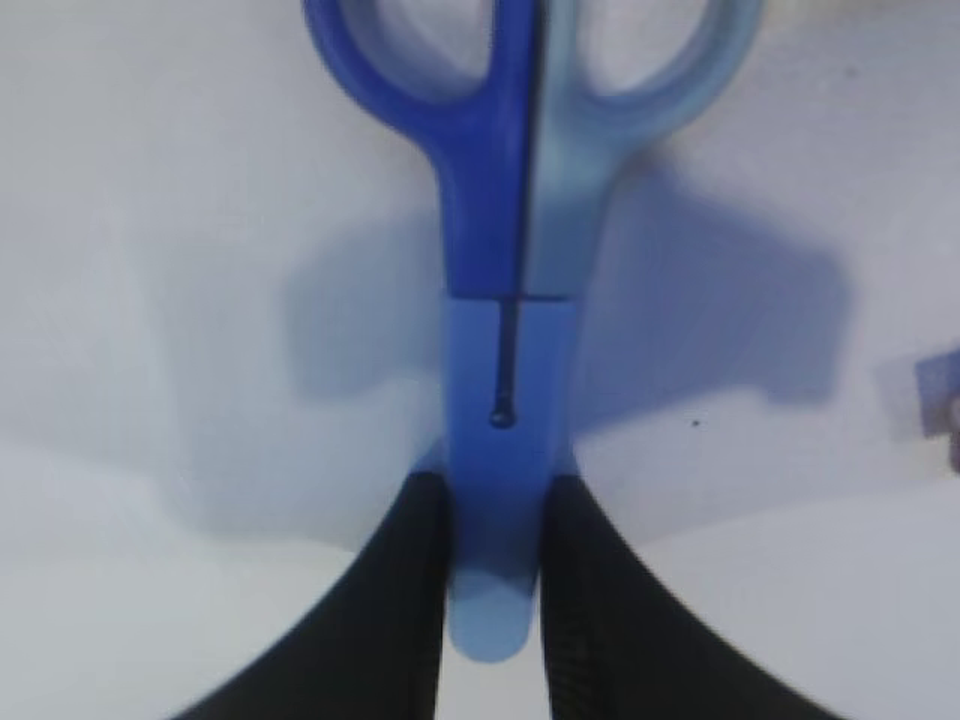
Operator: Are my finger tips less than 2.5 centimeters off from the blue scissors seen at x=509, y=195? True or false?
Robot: false
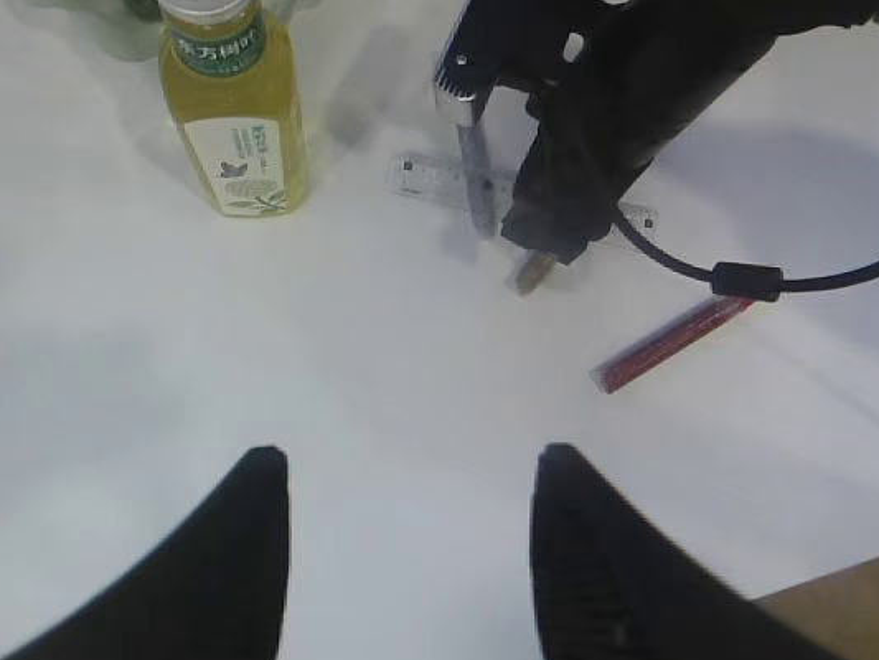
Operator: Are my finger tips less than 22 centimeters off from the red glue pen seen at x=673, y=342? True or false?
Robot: false
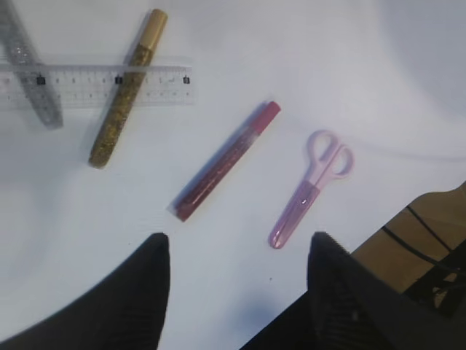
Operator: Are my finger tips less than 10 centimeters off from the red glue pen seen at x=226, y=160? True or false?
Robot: false
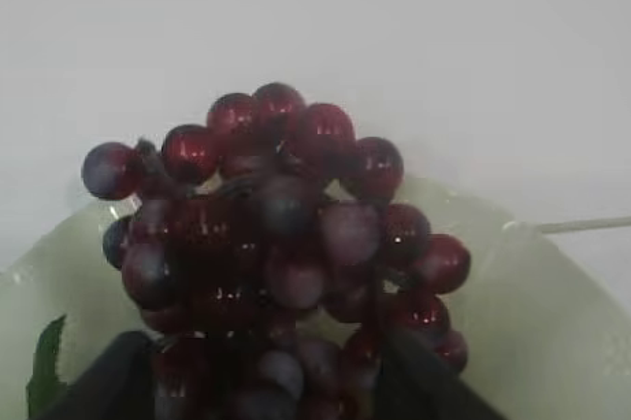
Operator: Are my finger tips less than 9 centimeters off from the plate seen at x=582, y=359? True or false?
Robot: false
